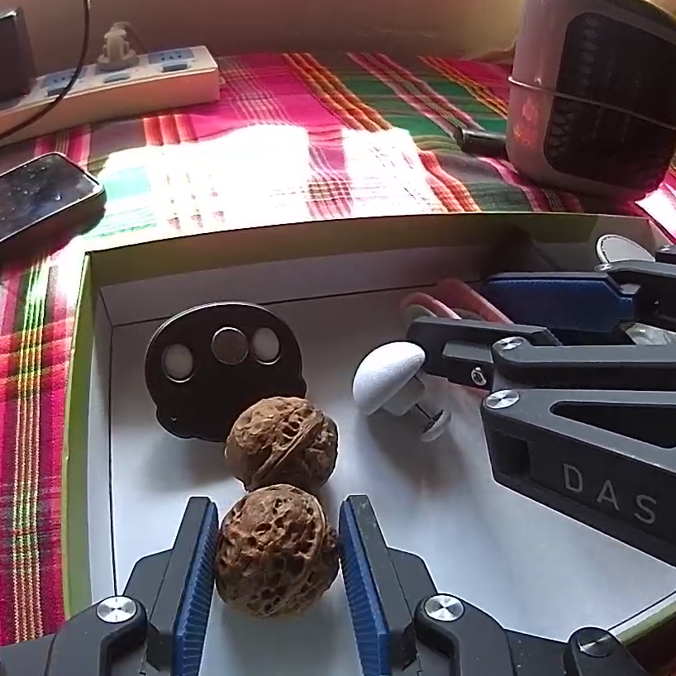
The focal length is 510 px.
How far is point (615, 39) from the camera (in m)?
0.174
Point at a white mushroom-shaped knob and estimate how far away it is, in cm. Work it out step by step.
Location: (388, 382)
Opposite edges: (361, 411), (424, 385)
Span in pixels = √((424 − 361)² + (411 − 385)²) = 68 px
Real span ≈ 2.0 cm
Distance = focal length × real span ÷ span in pixels = 510 × 2.0 ÷ 68 = 15.0 cm
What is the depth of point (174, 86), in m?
0.299
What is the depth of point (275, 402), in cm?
13.2
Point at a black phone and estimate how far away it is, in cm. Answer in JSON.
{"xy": [39, 202], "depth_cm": 21.8}
